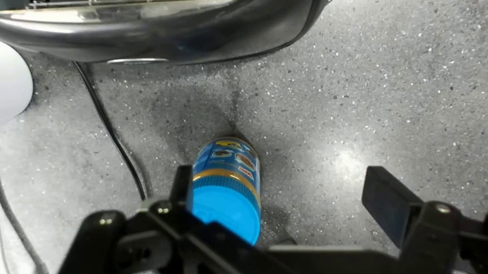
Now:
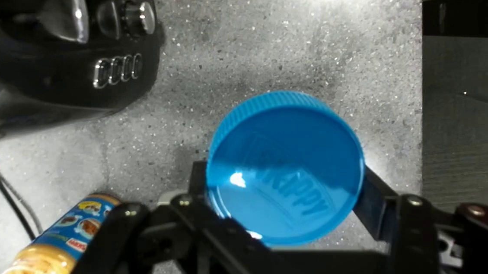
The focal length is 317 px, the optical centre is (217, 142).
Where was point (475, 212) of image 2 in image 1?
on the gripper
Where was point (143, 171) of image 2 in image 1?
[274, 118]
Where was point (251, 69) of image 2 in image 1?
[406, 12]
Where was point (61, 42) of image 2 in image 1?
out of view
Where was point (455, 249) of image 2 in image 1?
on the gripper
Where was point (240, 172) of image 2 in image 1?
out of view
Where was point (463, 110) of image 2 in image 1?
hidden
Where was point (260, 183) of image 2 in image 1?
out of view
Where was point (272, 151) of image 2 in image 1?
out of view
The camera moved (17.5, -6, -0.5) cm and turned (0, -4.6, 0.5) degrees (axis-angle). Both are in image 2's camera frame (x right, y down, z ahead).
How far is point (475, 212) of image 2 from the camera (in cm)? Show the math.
Match in image 1: it moves with the camera, so can't triangulate
Estimated depth: about 11.0 cm
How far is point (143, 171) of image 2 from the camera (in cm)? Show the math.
Match in image 1: (274, 118)
Lens distortion: small
Without the rotation = (274, 118) rotated by (0, 4.6, -0.5) degrees = (300, 117)
Disparity in x = 300 - 143 = 157 px
Pixels from centre = 300 - 217 = 83 px
Depth = (focal length * move right - pixels from centre * move ahead) / disparity = (317 * 17.5 - 83 * (-0.5)) / 157 = (5547.5 - (-41.5)) / 157 = 5589 / 157 = 35.6 cm
